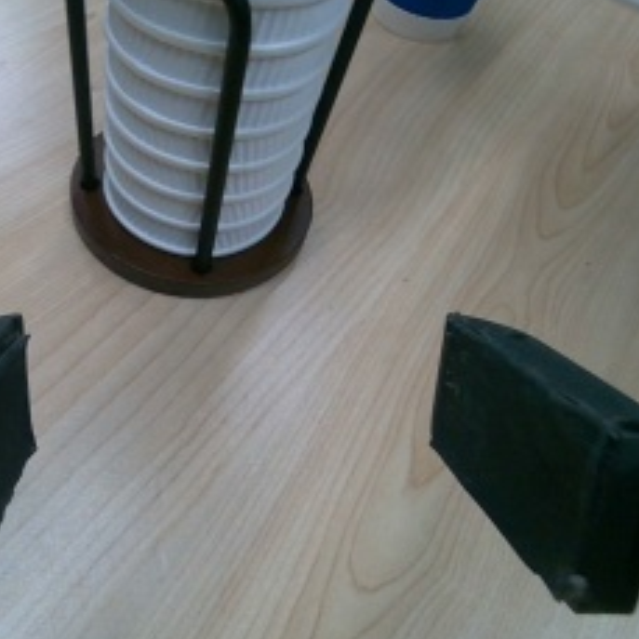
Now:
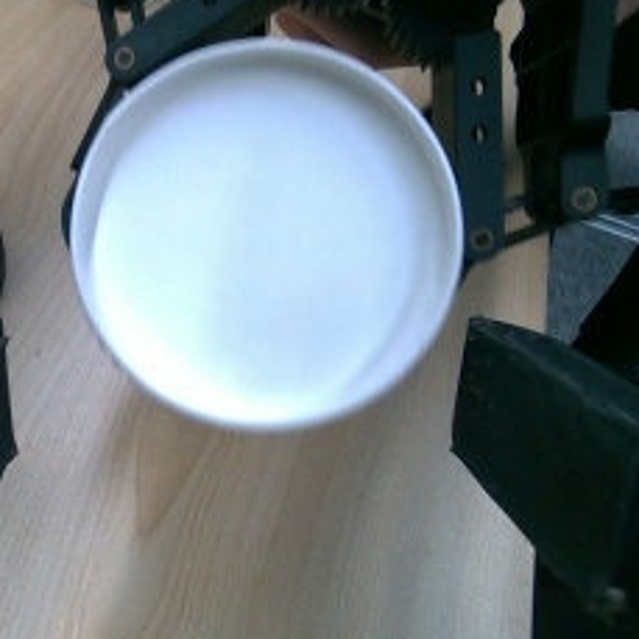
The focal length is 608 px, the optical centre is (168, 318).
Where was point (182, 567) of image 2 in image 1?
[449, 526]
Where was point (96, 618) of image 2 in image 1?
[366, 543]
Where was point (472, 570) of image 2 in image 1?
out of view
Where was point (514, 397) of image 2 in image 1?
on the gripper
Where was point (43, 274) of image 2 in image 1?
[338, 244]
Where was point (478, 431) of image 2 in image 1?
on the gripper
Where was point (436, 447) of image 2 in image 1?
out of view
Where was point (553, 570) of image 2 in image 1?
on the gripper
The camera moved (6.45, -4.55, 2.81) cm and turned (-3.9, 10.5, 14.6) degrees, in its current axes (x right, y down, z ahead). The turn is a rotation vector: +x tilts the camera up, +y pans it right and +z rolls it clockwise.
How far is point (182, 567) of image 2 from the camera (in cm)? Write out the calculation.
Same point in image 1: (449, 526)
Lens distortion: small
Corrected for the turn = (449, 526) rotated by (3.9, -10.5, -14.6) degrees = (354, 412)
Disparity in x = 354 - 182 = 172 px
Pixels from centre = 354 - 168 = 186 px
Depth = (focal length * move right - pixels from centre * move ahead) / disparity = (608 * 6.45 - 186 * 2.81) / 172 = (3921.6 - 522.66) / 172 = 3398.94 / 172 = 19.8 cm
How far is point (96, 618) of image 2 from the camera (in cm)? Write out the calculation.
Same point in image 1: (366, 543)
Lens distortion: small
Corrected for the turn = (366, 543) rotated by (3.9, -10.5, -14.6) degrees = (288, 449)
Disparity in x = 288 - 96 = 192 px
Pixels from centre = 288 - 168 = 120 px
Depth = (focal length * move right - pixels from centre * move ahead) / disparity = (608 * 6.45 - 120 * 2.81) / 192 = (3921.6 - 337.2) / 192 = 3584.4 / 192 = 18.7 cm
